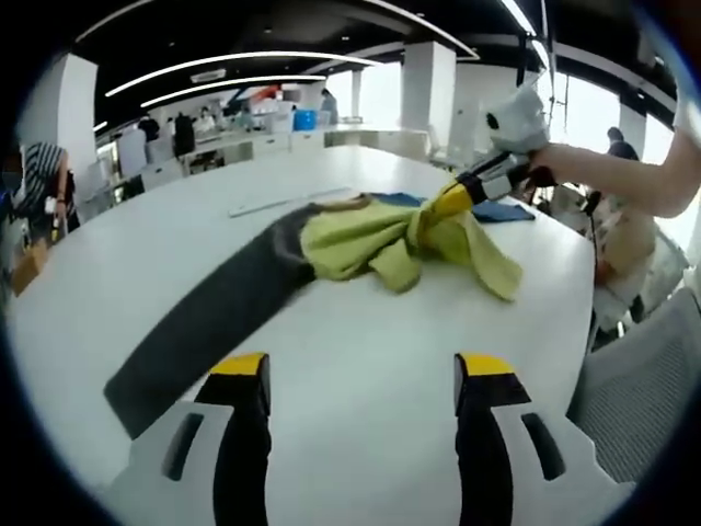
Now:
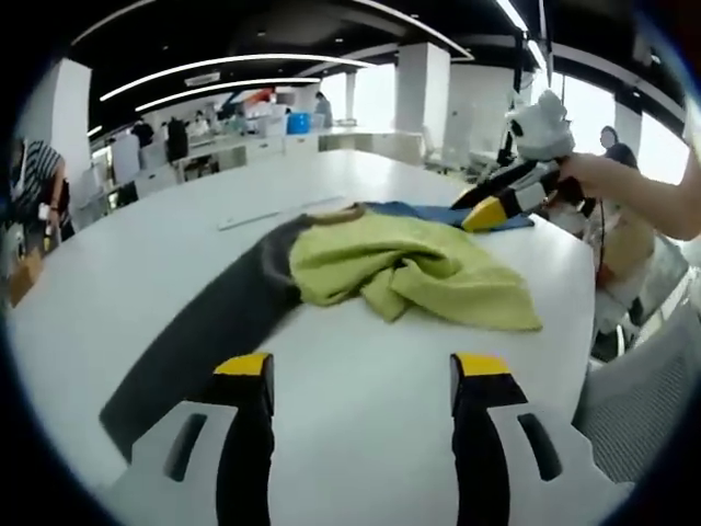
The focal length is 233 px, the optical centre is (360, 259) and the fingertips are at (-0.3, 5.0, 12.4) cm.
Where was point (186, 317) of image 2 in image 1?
[199, 294]
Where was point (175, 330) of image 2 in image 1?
[187, 306]
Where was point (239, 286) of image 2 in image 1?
[252, 266]
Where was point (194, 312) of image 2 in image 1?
[207, 290]
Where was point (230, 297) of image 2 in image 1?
[243, 275]
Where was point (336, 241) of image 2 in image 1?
[344, 225]
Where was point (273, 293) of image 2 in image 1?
[285, 271]
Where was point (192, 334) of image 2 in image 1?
[205, 310]
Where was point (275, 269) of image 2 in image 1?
[287, 250]
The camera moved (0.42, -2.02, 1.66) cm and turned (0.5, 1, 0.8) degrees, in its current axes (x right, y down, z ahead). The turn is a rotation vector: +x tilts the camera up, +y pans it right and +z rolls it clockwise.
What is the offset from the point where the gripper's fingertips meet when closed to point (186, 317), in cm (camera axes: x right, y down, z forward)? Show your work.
Same point in image 1: (199, 294)
Lens distortion: too large to triangulate
Depth ≈ 21.2 cm
Right of the camera ≈ -20.5 cm
Down from the camera ≈ 6.8 cm
From the fingertips = (right, down, depth) − fingertips = (-20.5, 6.8, 21.2) − (-0.3, 5.0, 12.4) = (-20.2, 1.8, 8.8) cm
Between the fingers? no
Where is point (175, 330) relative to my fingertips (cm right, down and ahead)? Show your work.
Same point in image 1: (187, 306)
Lens distortion: too large to triangulate
Depth ≈ 19.3 cm
Right of the camera ≈ -21.0 cm
Down from the camera ≈ 8.1 cm
From the fingertips = (right, down, depth) − fingertips = (-21.0, 8.1, 19.3) − (-0.3, 5.0, 12.4) = (-20.7, 3.1, 6.9) cm
Between the fingers? no
